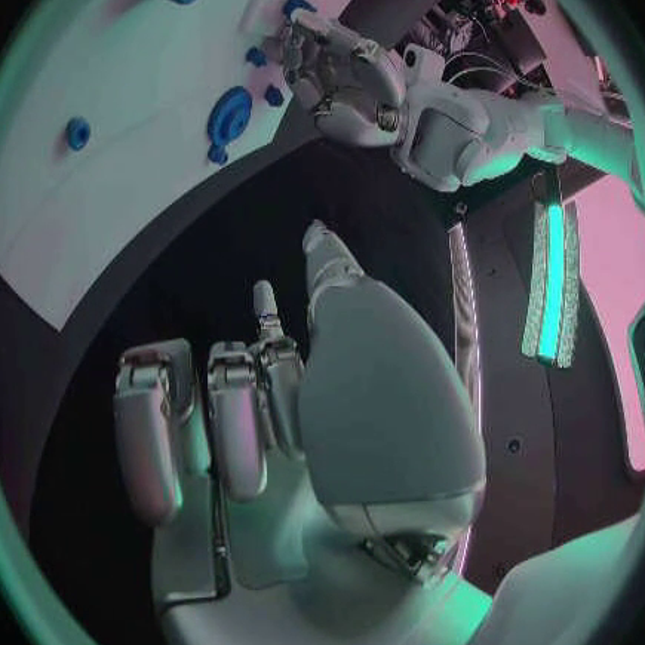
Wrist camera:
Of the spot at pixel column 220, row 126 and the spot at pixel column 257, row 122, the more distant from the viewpoint is the spot at pixel column 257, row 122.
The spot at pixel column 194, row 154 appears at a camera distance of 16.9 centimeters.
The range from the camera to the spot at pixel column 454, row 209 is 191.2 centimeters.
The real-world distance between the spot at pixel column 192, row 146 and the spot at pixel column 454, row 209 is approximately 260.9 centimeters.
